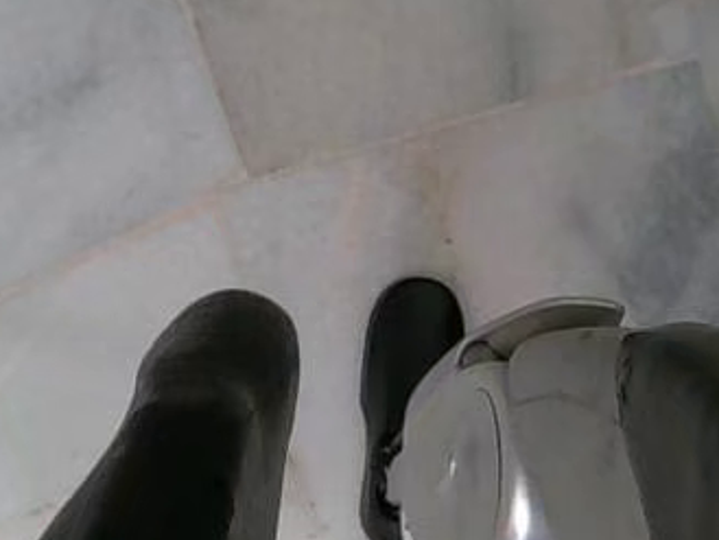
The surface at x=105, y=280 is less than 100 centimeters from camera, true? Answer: Yes.
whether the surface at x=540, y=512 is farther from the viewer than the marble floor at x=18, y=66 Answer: No.
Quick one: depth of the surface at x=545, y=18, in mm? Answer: 636
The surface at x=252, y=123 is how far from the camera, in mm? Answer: 629
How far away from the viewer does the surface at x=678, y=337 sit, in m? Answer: 0.095
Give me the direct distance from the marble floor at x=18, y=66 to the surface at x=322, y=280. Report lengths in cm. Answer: 25.6
